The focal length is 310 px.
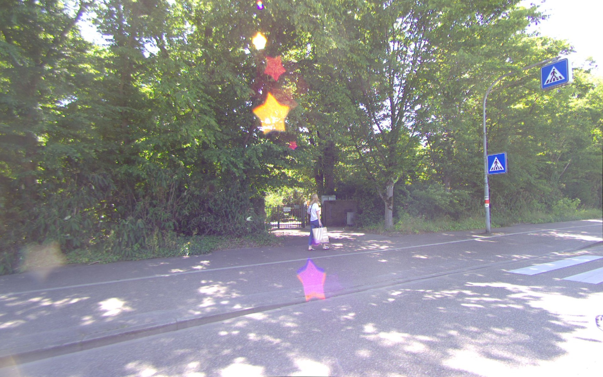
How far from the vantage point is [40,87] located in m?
8.21

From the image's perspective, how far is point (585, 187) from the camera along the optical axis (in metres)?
24.5

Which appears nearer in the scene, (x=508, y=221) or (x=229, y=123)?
(x=229, y=123)

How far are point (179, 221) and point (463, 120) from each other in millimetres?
13572

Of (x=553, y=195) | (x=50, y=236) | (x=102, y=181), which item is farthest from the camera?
(x=553, y=195)

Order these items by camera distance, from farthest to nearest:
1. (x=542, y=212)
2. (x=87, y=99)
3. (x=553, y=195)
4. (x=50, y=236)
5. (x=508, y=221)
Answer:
(x=553, y=195) → (x=542, y=212) → (x=508, y=221) → (x=87, y=99) → (x=50, y=236)

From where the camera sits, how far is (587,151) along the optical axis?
28.1 metres

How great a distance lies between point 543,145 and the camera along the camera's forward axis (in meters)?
19.7

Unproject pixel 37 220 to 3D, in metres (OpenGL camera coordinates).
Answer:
(-6.35, -0.68, -7.38)

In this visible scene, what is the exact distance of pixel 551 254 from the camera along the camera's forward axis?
28.1ft

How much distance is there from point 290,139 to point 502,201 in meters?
14.7

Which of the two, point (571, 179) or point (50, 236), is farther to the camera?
point (571, 179)

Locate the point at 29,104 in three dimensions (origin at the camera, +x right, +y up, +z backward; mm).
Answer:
(-6953, 2109, -7855)

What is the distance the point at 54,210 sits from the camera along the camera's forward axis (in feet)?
24.5

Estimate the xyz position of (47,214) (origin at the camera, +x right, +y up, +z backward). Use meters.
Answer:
(-6.15, -0.56, -7.43)

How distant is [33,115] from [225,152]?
15.5 feet

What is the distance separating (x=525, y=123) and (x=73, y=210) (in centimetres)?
2146

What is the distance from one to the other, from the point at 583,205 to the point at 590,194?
525 cm

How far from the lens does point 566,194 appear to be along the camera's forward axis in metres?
23.0

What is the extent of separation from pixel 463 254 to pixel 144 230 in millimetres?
9034

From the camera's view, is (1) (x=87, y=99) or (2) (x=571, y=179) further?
(2) (x=571, y=179)

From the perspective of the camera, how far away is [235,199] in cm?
983

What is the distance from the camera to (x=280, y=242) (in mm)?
9845
